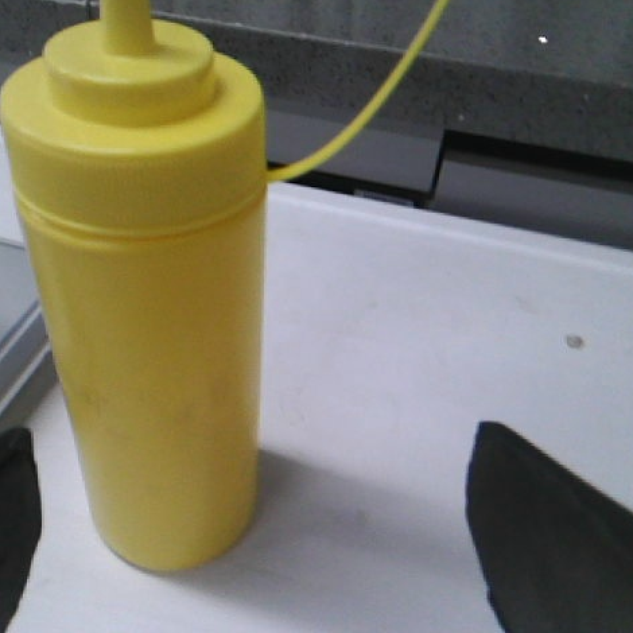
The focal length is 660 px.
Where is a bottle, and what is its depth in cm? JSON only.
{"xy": [132, 124], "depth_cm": 13.8}
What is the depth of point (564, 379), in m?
0.312
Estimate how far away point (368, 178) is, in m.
0.439
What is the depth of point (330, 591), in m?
0.231
